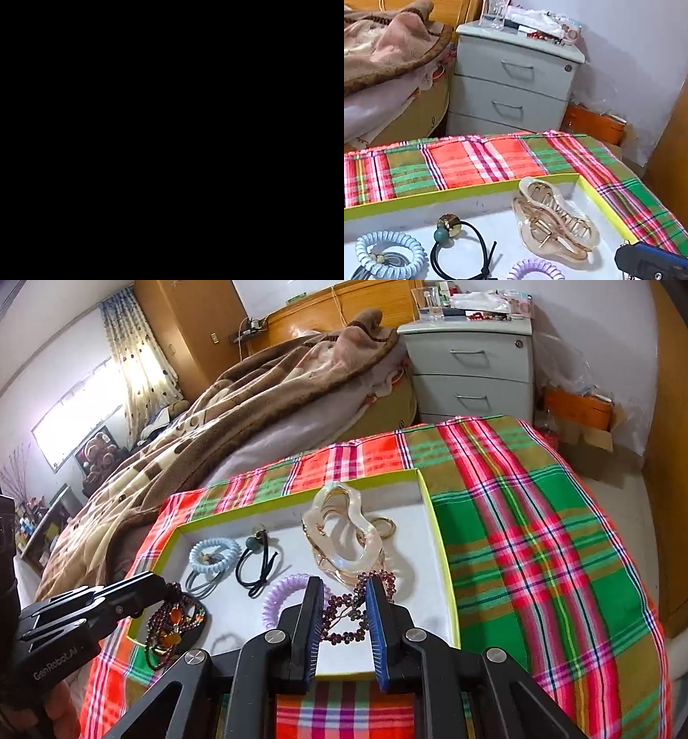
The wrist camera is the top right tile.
The spot at <565, 63> appears at a camera distance of 33.0 in.
Given the spot at <527, 179> and the spot at <503, 26>, the farther one from the lens is the spot at <503, 26>.
Looking through the camera, the spot at <519, 86> is about 34.7 in away.
The depth offset of the spot at <617, 90> relative to the spot at <625, 182> is 36.2 in.
The range from the camera to the spot at <357, 134> is 19.1 in.
